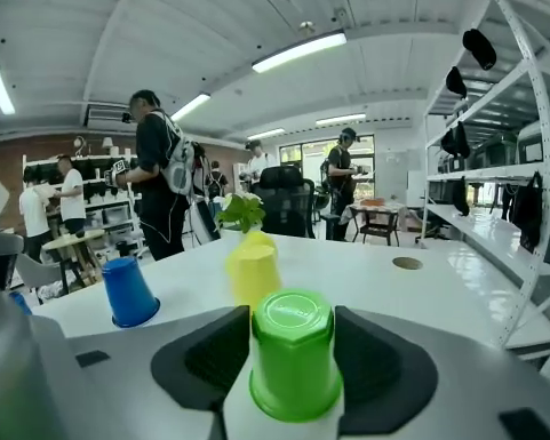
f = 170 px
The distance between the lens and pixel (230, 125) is 4.6 meters.
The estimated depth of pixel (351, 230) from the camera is 2.7 meters.
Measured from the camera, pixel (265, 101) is 3.4 meters away.
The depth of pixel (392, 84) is 2.4 meters.
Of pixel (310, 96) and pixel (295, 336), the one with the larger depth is pixel (310, 96).
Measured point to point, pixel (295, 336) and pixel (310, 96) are 4.2 meters apart.
